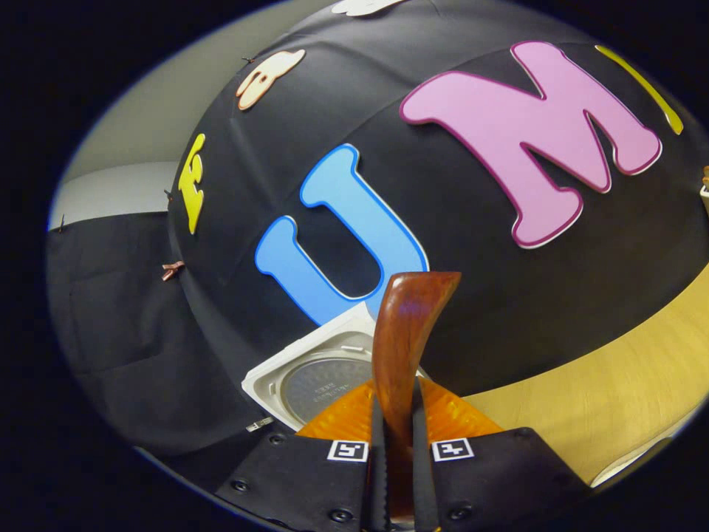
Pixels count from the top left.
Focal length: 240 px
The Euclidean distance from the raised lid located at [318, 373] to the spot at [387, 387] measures 19.1 centimeters.
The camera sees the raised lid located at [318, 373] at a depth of 25.4 centimeters.
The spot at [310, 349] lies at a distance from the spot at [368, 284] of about 17.5 centimeters.
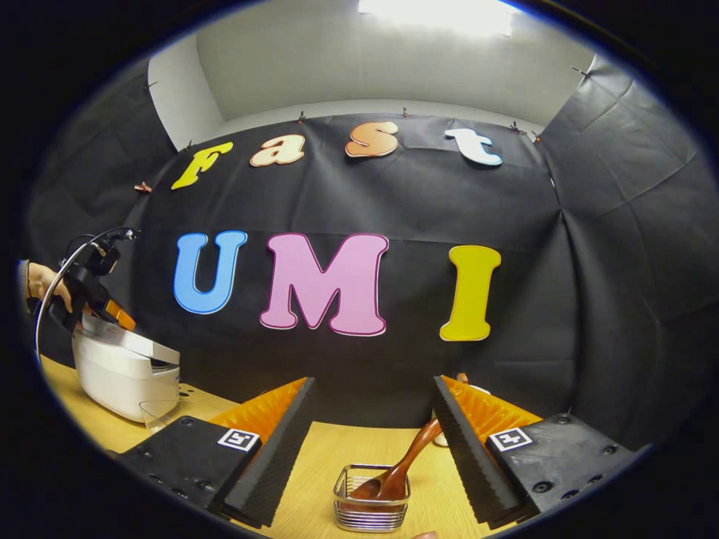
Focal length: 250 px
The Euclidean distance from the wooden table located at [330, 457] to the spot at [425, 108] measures 222.9 centimeters.
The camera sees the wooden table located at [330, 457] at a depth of 37.0 centimeters.
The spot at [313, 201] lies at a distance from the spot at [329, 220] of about 10.4 centimeters.
